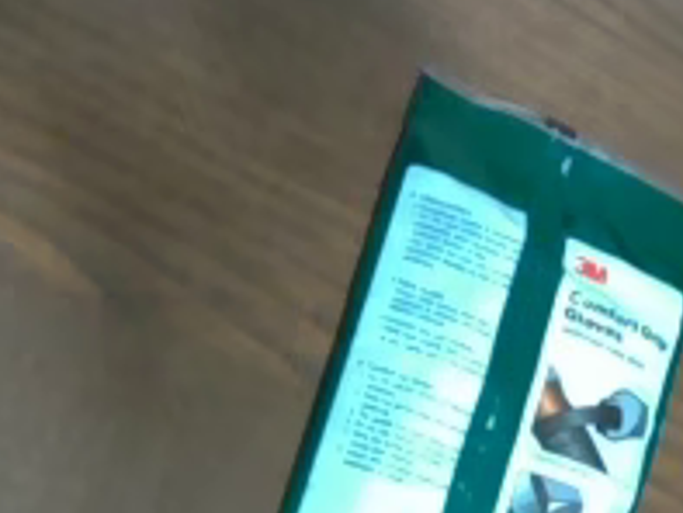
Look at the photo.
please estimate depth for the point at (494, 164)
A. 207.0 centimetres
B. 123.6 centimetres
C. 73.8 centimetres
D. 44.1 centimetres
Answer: D.
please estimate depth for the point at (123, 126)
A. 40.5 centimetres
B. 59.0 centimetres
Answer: A.
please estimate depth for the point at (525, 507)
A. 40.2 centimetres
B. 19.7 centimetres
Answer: A.
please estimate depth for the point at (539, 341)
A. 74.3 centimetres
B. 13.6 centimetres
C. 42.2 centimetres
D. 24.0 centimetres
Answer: C.
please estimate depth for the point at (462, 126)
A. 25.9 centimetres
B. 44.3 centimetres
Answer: B.
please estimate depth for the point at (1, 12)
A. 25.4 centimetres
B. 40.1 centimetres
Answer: B.
